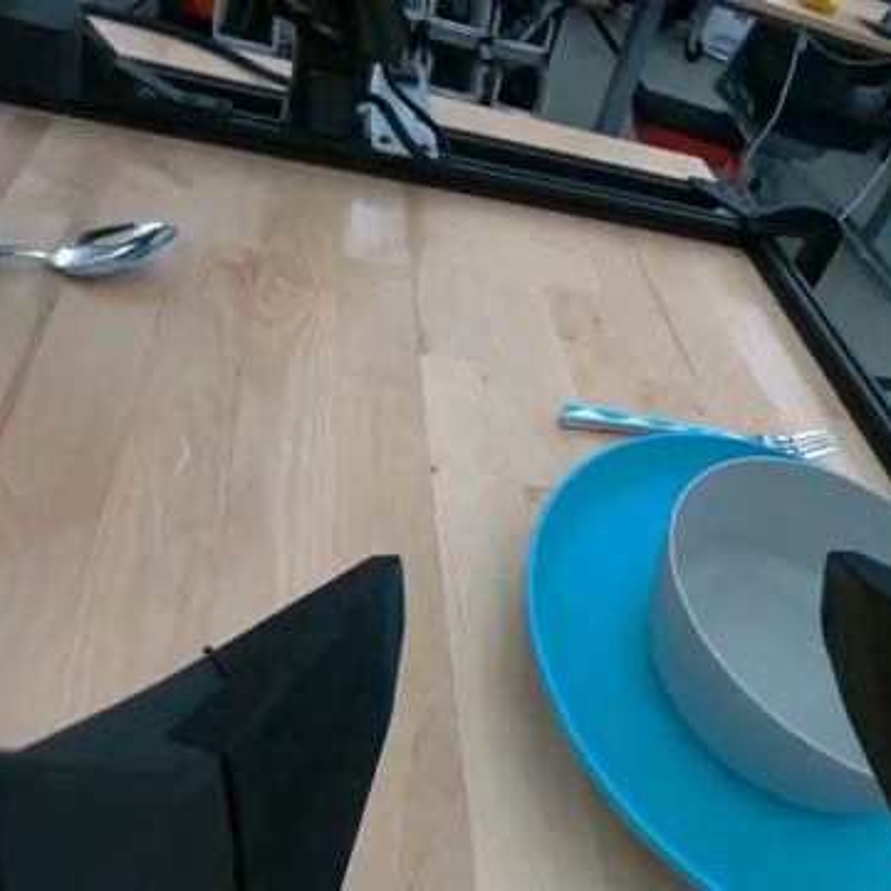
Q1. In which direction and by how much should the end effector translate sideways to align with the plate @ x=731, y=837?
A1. Right: 61 mm.

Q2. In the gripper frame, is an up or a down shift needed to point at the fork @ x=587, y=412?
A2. Down.

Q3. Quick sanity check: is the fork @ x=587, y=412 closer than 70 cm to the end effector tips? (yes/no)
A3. Yes.

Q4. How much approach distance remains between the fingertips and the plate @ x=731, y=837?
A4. ~125 mm.

